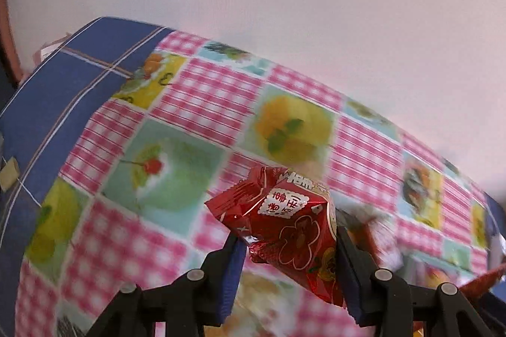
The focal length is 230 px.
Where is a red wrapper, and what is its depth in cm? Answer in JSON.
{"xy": [282, 212], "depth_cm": 10.1}
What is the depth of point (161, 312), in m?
0.061
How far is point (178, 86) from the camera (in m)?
0.281
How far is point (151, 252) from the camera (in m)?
0.187
